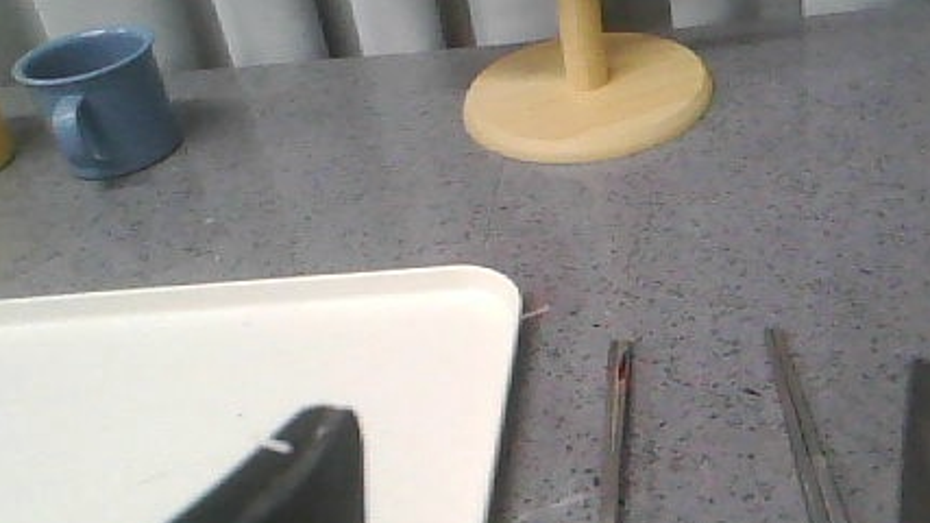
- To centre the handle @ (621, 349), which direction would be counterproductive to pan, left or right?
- Left
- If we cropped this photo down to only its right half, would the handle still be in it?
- Yes
